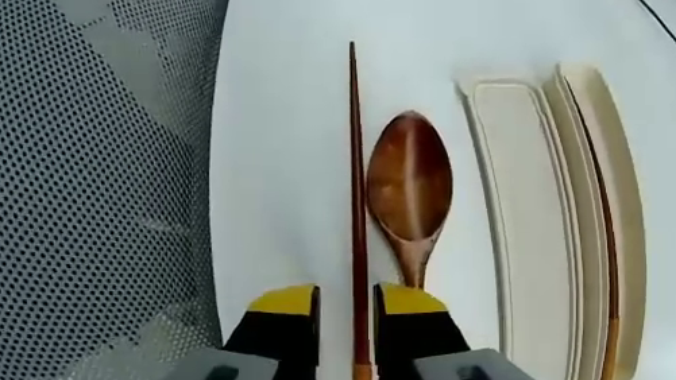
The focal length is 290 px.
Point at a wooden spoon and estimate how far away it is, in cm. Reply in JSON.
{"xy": [410, 179], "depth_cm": 12.4}
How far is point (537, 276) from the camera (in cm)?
11.9
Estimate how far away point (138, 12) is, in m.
0.130
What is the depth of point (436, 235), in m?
0.123
